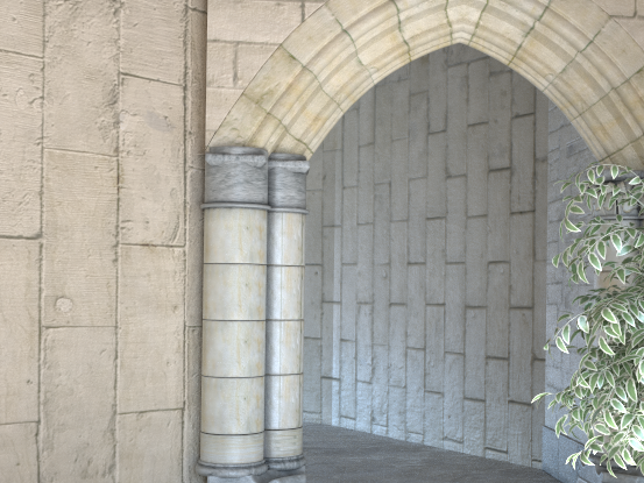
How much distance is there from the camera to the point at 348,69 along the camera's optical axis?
4.51m

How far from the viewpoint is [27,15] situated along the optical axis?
12.9 feet

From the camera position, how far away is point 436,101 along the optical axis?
8.05 metres

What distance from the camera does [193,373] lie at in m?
4.40

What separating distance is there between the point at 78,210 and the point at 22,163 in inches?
11.0

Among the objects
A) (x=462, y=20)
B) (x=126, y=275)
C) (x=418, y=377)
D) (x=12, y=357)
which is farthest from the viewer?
(x=418, y=377)

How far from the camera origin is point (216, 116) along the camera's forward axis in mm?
4315

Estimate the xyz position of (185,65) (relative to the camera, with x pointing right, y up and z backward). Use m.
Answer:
(-0.57, 0.74, -4.42)

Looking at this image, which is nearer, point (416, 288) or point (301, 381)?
point (301, 381)

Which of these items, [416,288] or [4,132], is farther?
[416,288]

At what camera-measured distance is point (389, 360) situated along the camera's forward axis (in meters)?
8.45

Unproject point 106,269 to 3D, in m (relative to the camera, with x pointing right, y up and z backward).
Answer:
(-0.84, -0.11, -4.12)

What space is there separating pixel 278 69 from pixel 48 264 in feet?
4.03

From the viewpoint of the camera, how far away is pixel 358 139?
29.5 ft

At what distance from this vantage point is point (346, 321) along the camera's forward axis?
9.03m

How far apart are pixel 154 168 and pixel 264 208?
48cm

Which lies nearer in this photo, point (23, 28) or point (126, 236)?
point (23, 28)

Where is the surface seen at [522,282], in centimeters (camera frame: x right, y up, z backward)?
(140, -28, -710)

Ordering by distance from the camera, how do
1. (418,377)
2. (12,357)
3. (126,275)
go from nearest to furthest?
(12,357) < (126,275) < (418,377)

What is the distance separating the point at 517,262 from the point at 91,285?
12.5 ft

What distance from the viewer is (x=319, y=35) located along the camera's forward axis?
4354 millimetres

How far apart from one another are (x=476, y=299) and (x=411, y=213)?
1073mm

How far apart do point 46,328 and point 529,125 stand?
4.18m
